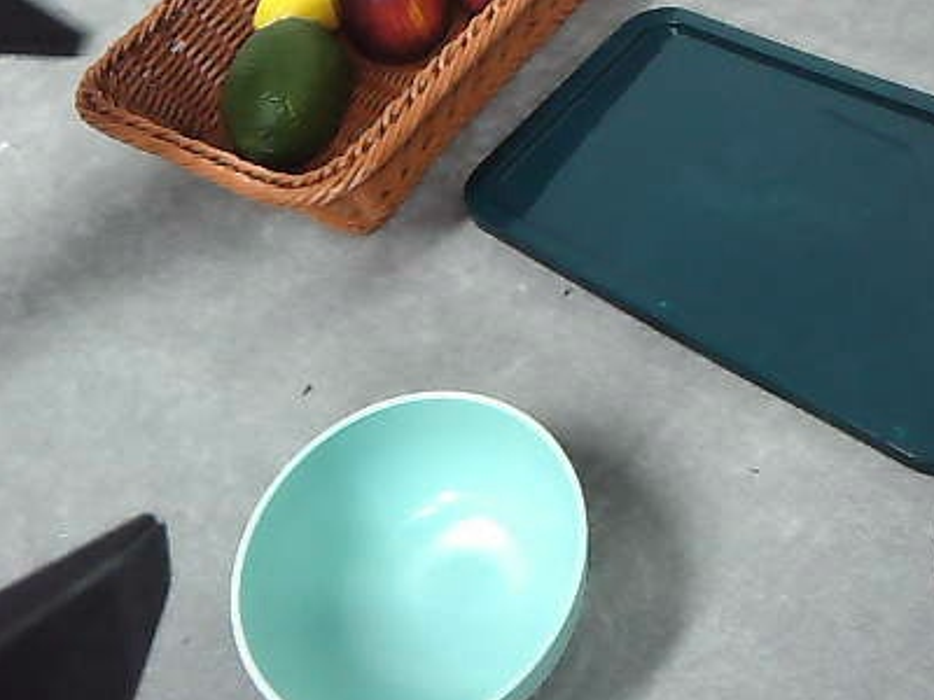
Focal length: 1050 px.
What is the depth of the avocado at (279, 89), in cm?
48.2
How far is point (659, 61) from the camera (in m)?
0.532
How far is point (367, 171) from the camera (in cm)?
45.1
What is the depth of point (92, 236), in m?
0.556
